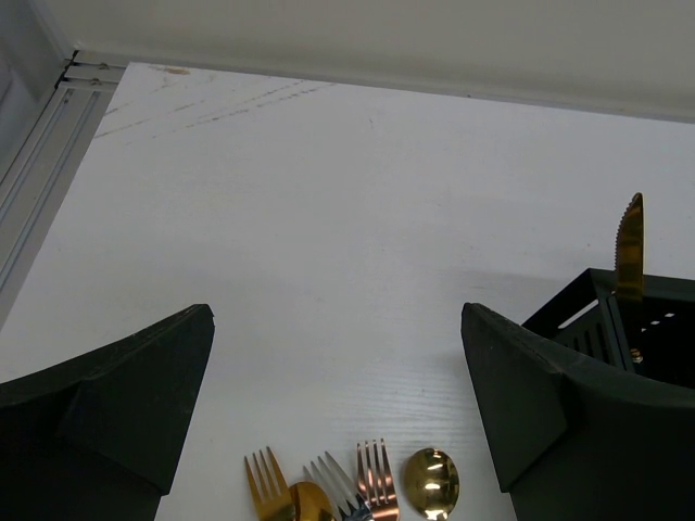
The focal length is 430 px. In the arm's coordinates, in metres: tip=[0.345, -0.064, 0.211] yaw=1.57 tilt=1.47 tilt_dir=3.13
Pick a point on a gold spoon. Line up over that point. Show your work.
Gold spoon: pixel (431, 482)
Where the gripper would land: (314, 434)
Error right in the picture ≈ 0.080 m
Error up in the picture ≈ -0.034 m
Picture right, in the arm's axes = (cos(yaw), sin(yaw)) = (cos(1.57), sin(1.57)) = (0.001, 1.000)
Picture up, in the arm's axes = (-sin(yaw), cos(yaw)) = (-1.000, 0.001)
Move = error right · picture right + error up · picture up = 0.080 · (0.001, 1.000) + (-0.034) · (-1.000, 0.001) = (0.034, 0.080) m
New position = tip + move = (0.345, -0.064) + (0.034, 0.080) = (0.379, 0.016) m
Length of the move = √(0.034² + 0.080²) = 0.087 m
Lined up already (within 0.02 m)? 0.087 ≥ 0.02, so no
